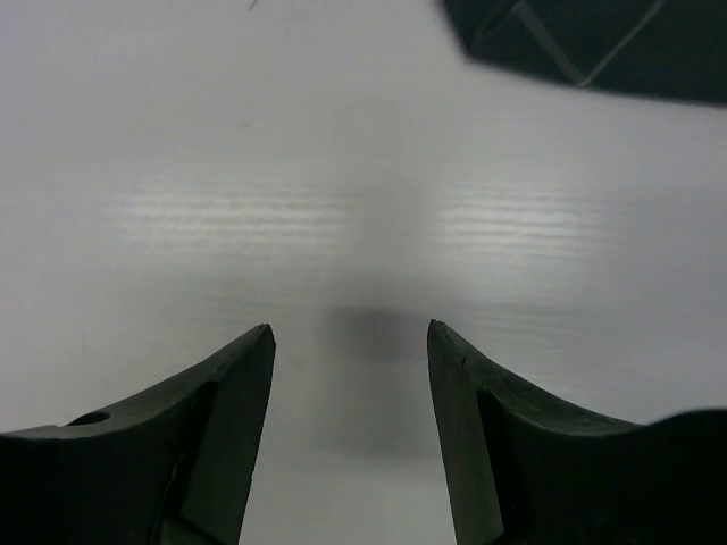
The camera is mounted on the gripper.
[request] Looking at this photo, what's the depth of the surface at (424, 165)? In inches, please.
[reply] 7.1 inches
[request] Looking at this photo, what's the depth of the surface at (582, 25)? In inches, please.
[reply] 6.6 inches
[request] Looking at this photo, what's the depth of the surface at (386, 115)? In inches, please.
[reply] 7.0 inches
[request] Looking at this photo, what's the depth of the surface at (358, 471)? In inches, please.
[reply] 7.7 inches
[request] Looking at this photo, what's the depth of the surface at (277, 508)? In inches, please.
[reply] 7.9 inches
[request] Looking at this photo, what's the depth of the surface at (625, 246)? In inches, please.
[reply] 7.0 inches
